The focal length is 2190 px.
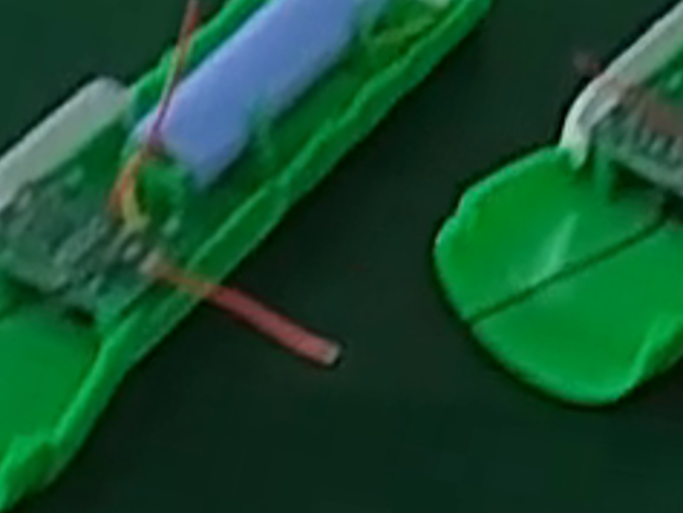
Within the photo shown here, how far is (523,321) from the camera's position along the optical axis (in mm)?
388

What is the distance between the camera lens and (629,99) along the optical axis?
40.4 centimetres

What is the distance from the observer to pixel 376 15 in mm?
433

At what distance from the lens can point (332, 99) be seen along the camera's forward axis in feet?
1.388

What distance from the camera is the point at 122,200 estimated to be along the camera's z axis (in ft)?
1.318

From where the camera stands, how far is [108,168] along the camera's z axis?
0.411 m

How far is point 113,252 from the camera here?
39.8 cm

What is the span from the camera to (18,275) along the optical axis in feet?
1.313
